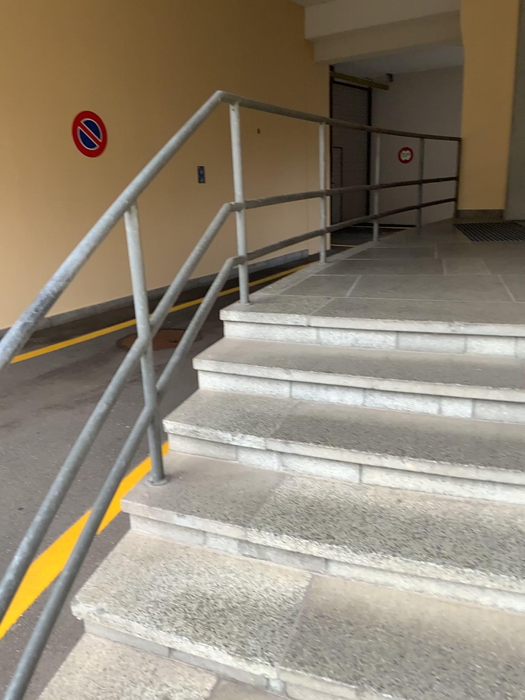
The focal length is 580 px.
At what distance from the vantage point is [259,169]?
3.13 meters

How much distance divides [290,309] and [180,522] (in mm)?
1123

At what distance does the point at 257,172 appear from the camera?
309cm

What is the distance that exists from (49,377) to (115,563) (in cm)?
293

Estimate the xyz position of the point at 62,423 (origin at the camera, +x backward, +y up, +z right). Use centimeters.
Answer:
(-385, -54, -132)

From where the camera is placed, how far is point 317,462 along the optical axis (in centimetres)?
204

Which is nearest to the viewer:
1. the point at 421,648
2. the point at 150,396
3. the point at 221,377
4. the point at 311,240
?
the point at 421,648

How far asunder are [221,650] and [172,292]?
3.76ft

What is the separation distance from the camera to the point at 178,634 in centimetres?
158

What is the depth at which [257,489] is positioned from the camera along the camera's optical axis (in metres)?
1.98

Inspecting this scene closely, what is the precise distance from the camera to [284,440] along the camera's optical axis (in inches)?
80.8

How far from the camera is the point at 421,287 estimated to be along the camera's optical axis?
10.1ft

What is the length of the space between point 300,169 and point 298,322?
1491mm

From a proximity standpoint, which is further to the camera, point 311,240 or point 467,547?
point 311,240

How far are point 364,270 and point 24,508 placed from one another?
7.85ft

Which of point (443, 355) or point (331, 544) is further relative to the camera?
point (443, 355)

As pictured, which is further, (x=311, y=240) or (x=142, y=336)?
(x=311, y=240)

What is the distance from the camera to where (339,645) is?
151 centimetres

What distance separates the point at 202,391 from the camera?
7.91 feet

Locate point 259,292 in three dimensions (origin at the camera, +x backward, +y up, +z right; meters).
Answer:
(-2.96, 0.25, -0.01)

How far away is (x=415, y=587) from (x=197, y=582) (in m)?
0.64

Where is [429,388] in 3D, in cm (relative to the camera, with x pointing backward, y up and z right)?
(-219, -17, 63)

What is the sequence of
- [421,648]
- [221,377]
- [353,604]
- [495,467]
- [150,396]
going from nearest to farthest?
[421,648], [353,604], [495,467], [150,396], [221,377]
